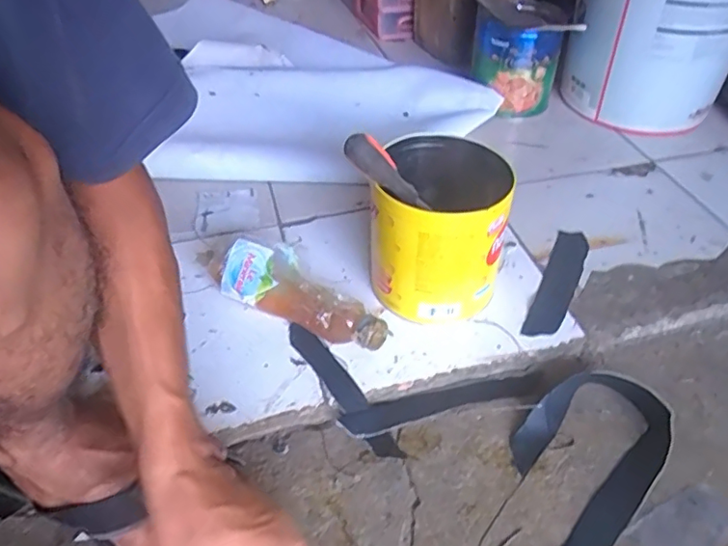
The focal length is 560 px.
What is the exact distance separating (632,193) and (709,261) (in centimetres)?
15.8

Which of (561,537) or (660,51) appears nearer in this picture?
(561,537)

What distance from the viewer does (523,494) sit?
0.49 m

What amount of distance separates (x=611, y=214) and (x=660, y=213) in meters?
0.08

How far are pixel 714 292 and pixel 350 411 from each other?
0.46 m

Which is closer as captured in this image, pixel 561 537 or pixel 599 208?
pixel 561 537

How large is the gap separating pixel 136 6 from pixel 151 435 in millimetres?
254

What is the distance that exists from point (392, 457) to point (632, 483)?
22.0cm

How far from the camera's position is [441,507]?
48.8 centimetres

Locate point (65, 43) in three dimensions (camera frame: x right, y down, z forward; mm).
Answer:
(-131, -101, 259)

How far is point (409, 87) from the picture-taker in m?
0.94

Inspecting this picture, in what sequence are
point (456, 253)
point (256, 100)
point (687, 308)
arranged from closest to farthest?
point (456, 253) < point (687, 308) < point (256, 100)

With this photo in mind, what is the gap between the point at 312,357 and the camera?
0.60 m

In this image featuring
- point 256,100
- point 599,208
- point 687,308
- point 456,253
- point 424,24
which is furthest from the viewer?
point 424,24

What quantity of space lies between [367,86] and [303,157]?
194mm

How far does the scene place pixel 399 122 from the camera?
3.022 feet

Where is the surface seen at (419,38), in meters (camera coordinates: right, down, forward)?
(0.117, -0.488, 1.159)

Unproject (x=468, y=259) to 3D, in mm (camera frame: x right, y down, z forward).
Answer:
(106, -13, 565)

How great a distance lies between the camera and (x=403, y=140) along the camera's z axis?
2.112ft

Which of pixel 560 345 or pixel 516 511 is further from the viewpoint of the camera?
pixel 560 345

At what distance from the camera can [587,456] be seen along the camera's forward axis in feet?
1.70

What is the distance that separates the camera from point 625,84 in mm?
884

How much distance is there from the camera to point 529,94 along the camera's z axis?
0.93 metres
